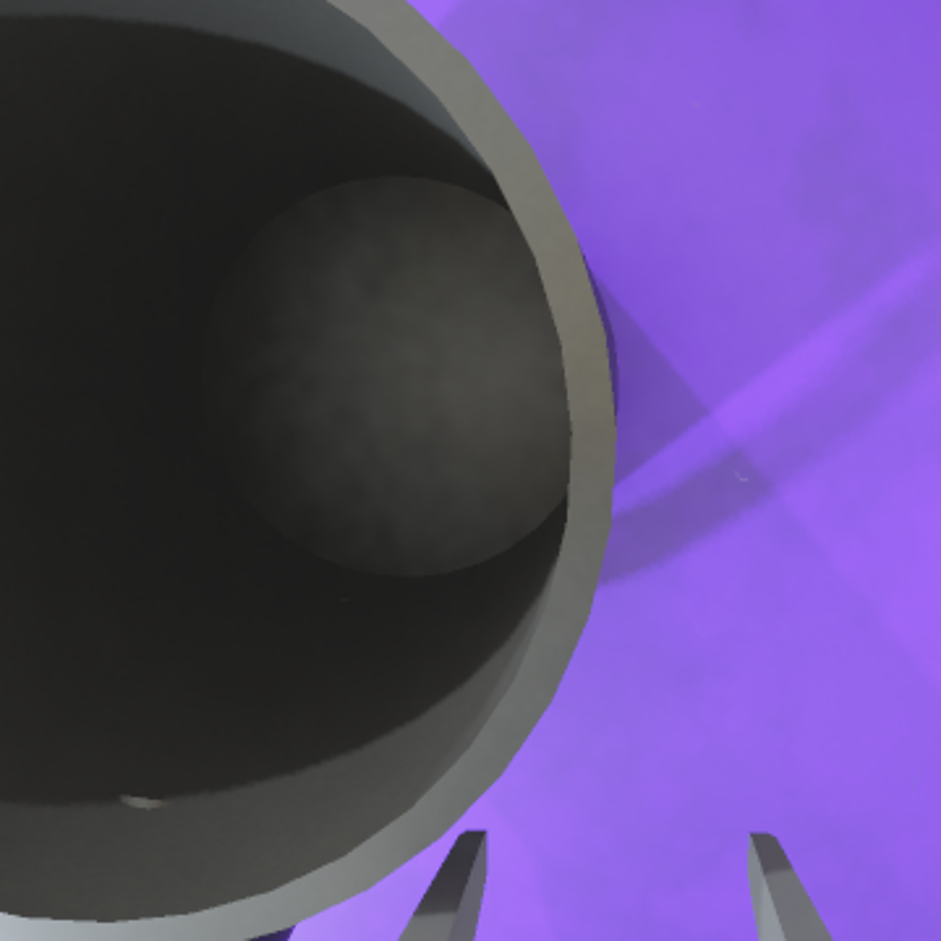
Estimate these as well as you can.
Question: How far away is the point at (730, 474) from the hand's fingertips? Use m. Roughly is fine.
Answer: 0.10m

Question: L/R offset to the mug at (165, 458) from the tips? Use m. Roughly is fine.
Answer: left by 0.07m

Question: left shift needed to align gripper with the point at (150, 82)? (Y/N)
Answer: Y

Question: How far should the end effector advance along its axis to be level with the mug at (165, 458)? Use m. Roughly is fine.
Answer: 0.07m

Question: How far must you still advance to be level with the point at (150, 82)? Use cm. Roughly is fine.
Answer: 2cm

